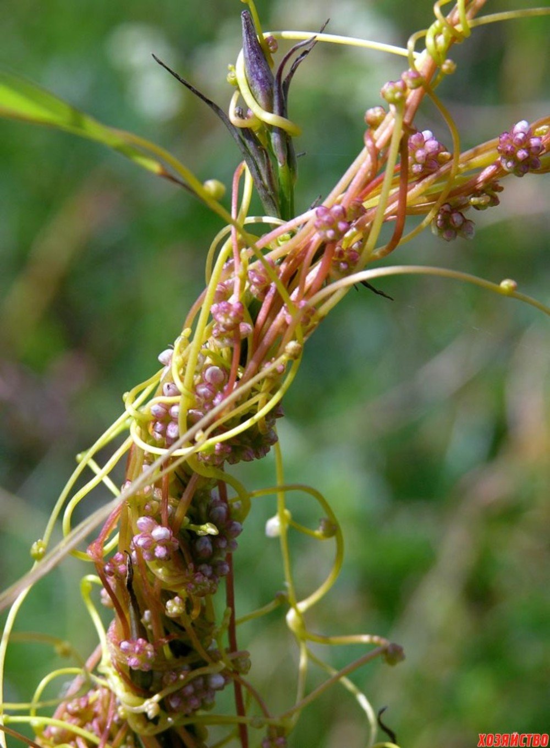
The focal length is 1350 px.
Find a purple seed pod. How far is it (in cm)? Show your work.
Position in the image: (256, 64)
Edge pixels: (243, 10), (268, 110)
Size in the image = √((268 − 243)² + (110 − 10)²) = 103 px
Real size ≈ 1.2 cm
Distance = focal length × real size / size in the image = 1350 × 1.2 / 103 = 15.7 cm
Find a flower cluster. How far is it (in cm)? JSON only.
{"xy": [193, 691], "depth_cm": 16.7}
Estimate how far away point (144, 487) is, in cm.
16.0
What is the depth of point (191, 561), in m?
0.16
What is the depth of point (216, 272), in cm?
15.8
